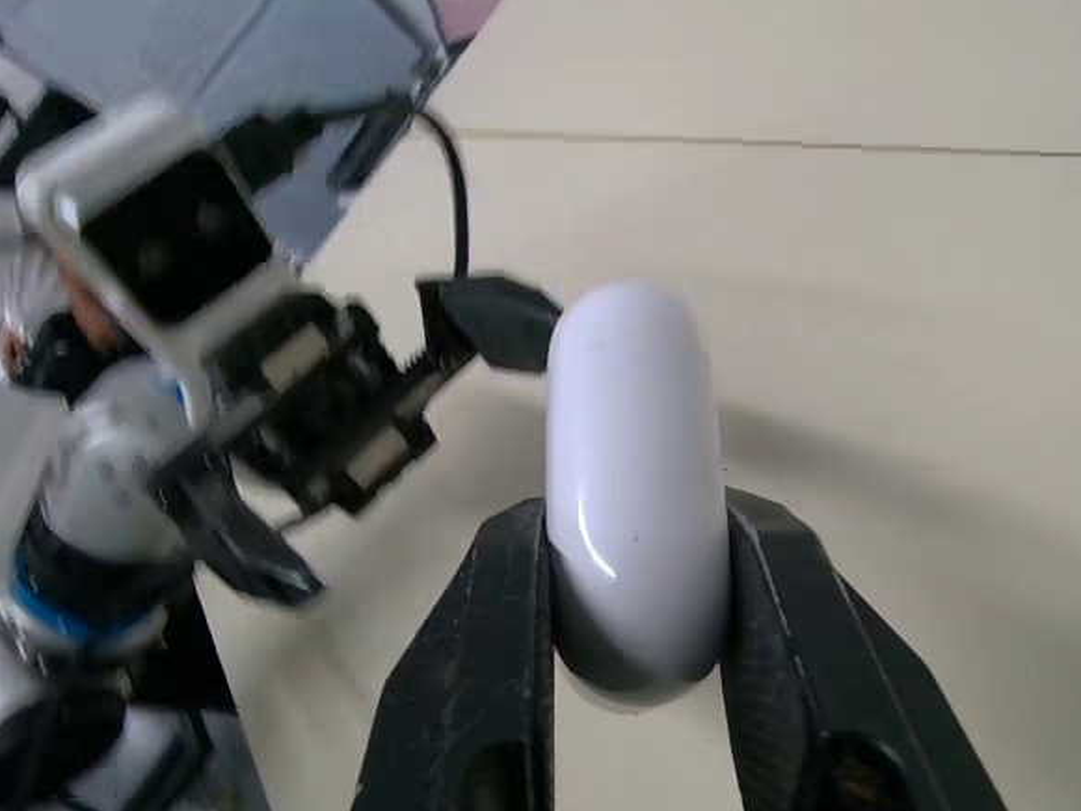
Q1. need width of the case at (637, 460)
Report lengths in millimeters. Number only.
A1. 20

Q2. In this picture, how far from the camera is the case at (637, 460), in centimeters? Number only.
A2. 8.1

